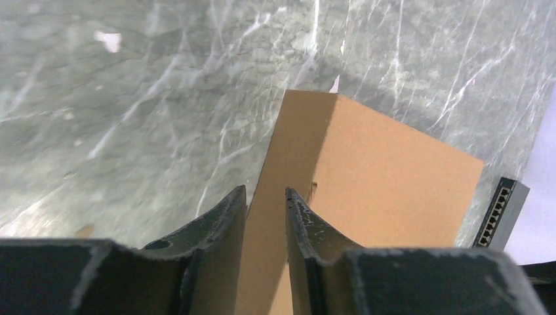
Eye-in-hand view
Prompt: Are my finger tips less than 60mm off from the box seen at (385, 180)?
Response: No.

